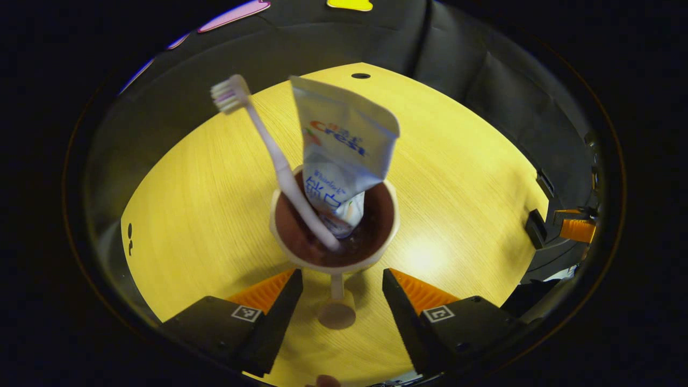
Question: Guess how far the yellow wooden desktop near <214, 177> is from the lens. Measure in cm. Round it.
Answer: Its depth is about 23 centimeters.

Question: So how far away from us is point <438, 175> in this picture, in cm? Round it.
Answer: Point <438, 175> sits about 23 centimeters away.

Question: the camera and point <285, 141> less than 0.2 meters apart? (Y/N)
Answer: N.

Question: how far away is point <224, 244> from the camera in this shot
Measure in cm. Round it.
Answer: Roughly 19 centimeters.

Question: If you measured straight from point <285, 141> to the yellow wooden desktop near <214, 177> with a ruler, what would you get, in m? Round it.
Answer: 0.14 meters

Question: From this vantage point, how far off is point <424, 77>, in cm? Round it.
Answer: It's 50 centimeters away.

